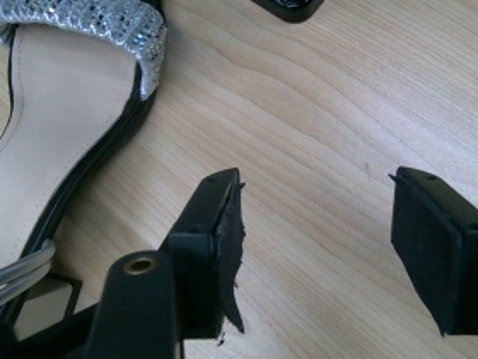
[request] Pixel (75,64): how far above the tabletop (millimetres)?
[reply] 15 millimeters
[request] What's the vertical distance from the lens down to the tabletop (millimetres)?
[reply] 192 millimeters
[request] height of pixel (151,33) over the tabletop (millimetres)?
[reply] 34 millimeters
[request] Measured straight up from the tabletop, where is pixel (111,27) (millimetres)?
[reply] 43 millimeters
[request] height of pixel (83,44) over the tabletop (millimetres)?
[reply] 17 millimeters
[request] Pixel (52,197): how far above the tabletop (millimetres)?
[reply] 36 millimeters
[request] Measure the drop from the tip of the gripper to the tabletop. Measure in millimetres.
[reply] 80 millimeters
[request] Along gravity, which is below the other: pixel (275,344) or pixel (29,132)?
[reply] pixel (275,344)
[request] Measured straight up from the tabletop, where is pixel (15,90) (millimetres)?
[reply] 15 millimeters
